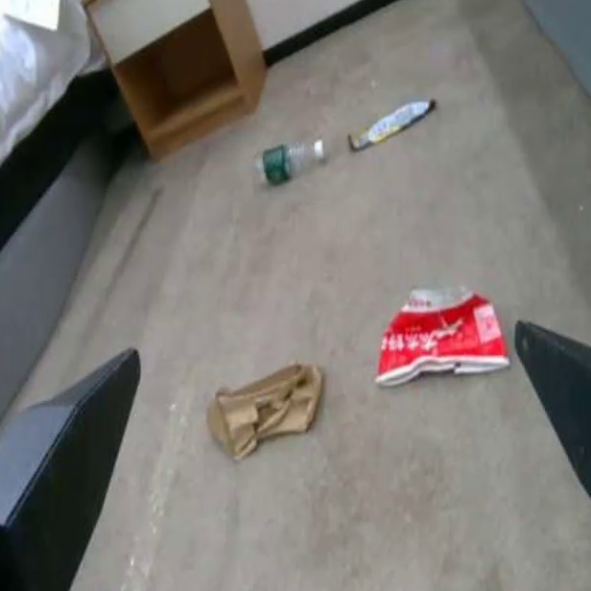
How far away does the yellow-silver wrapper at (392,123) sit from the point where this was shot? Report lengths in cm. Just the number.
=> 106.9
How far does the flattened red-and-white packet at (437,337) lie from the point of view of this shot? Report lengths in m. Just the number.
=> 0.625
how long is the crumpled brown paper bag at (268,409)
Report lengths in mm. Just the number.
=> 171
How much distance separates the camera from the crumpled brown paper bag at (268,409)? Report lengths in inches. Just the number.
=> 26.2
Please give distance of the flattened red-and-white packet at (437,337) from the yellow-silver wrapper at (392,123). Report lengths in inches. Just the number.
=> 21.9
